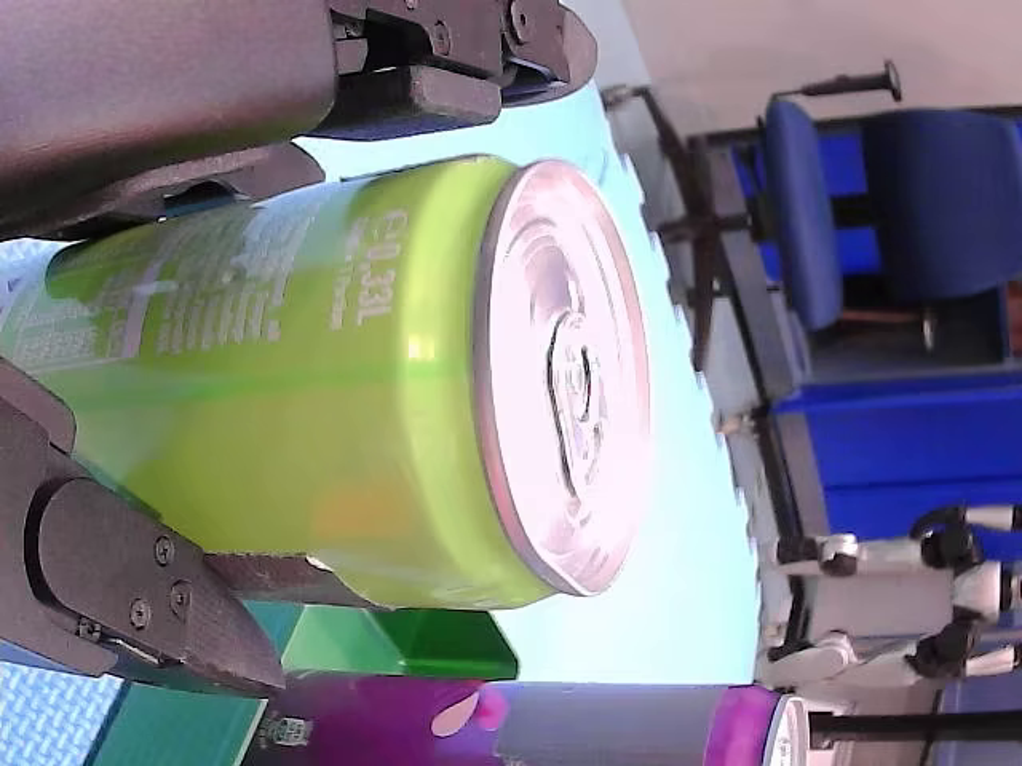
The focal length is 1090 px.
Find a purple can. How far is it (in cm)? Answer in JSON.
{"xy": [331, 718], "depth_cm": 27.1}
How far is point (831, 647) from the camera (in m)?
2.148
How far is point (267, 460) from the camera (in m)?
0.118
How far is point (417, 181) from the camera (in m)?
0.116
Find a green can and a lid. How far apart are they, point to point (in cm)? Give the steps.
Green can: at (380, 379), depth: about 10.9 cm
Lid: at (562, 367), depth: about 11.9 cm
Difference across the image: about 2.0 cm
Depth difference = 11.9 - 10.9 = 1.0 cm
Total distance = sqrt(difference across the image^2 + depth difference^2) = sqrt(2.0^2 + 1.0^2) = 2.2 cm
